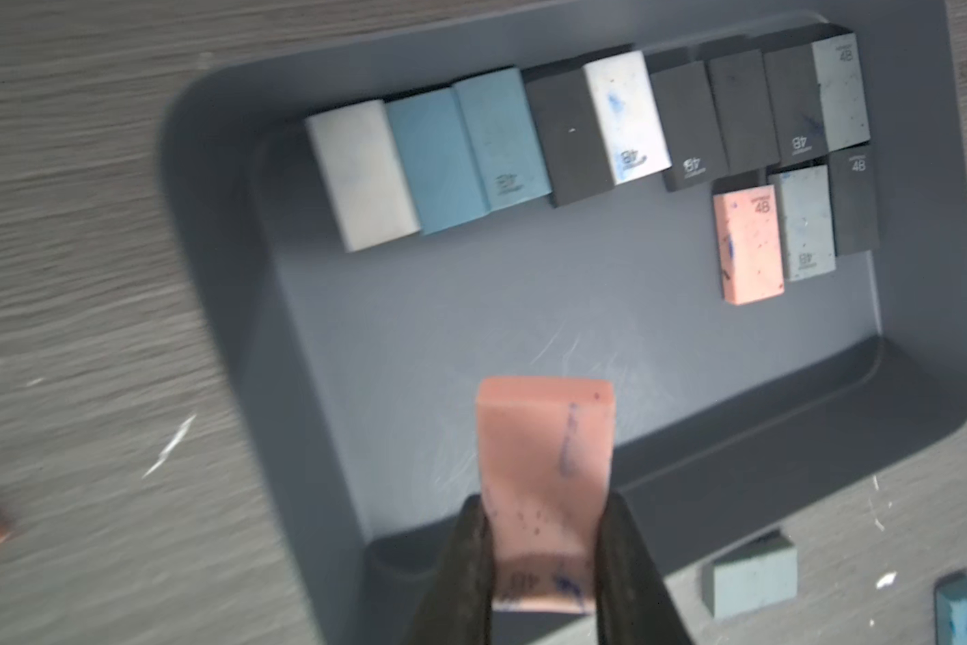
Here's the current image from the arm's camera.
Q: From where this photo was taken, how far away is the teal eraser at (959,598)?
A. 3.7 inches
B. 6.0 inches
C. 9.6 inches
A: C.
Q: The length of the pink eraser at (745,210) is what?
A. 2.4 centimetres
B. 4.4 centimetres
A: B.
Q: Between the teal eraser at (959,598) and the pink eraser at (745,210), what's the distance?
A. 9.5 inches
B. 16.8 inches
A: A.
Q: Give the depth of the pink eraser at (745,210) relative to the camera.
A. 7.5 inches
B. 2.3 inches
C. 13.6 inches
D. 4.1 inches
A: A.
